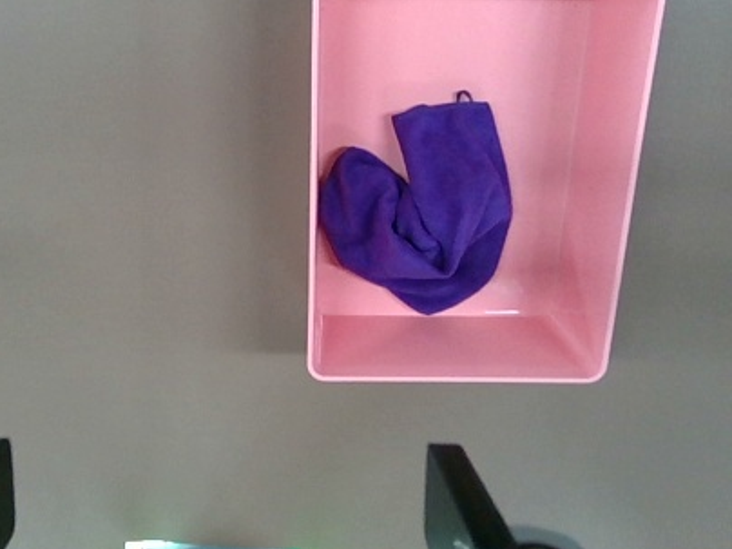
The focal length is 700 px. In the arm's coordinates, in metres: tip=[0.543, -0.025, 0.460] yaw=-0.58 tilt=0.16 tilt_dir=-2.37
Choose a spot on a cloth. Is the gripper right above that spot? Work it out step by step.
Cloth: at (423, 236)
Where the gripper would land: (273, 127)
Gap right in the picture ≈ 0.126 m
Gap up in the picture ≈ -0.086 m
Picture right, in the arm's axes = (cos(yaw), sin(yaw)) = (cos(-0.58), sin(-0.58)) = (0.836, -0.548)
Picture up, in the arm's axes = (-sin(yaw), cos(yaw)) = (0.548, 0.836)
Move = gap right * picture right + gap up * picture up = 0.126 * (0.836, -0.548) + (-0.086) * (0.548, 0.836) = (0.058, -0.141) m
Target = tip + move = (0.543, -0.025) + (0.058, -0.141) = (0.601, -0.166) m
Length of the move = sqrt(0.058^2 + (-0.141)^2) = 0.152 m
Lined up (within 0.02 m)? 0.152 >= 0.02, so no
